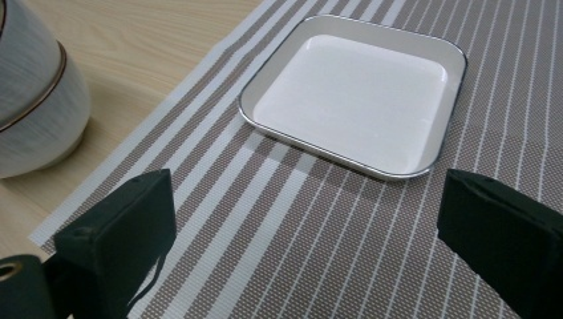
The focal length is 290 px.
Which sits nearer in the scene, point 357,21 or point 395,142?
point 395,142

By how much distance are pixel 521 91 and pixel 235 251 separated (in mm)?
254

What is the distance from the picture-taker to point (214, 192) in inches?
8.01

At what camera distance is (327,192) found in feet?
0.64

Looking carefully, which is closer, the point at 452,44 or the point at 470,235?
the point at 470,235

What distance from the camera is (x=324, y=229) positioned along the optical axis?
0.597 feet

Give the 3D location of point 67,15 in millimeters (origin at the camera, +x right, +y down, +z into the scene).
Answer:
(-269, -181, 361)

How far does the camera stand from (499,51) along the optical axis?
0.26 metres

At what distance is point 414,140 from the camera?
21.2 cm

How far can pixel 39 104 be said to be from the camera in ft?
0.58

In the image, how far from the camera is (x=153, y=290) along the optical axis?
17.0 centimetres

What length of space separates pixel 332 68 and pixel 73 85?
0.671ft

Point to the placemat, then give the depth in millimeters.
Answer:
[299, 233], 182 millimeters

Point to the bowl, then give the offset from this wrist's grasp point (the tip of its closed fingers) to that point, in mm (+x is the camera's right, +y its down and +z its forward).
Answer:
(32, 93), offset (-159, -46, 61)

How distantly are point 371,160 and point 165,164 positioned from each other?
15.4 cm

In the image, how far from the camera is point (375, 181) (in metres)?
0.20

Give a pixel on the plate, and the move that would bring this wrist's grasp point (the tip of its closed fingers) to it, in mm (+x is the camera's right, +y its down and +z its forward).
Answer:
(355,93), offset (53, -61, 130)

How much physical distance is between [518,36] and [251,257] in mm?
311

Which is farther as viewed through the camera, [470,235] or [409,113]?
[409,113]

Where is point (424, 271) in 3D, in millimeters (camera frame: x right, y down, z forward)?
(82, 64, 163)
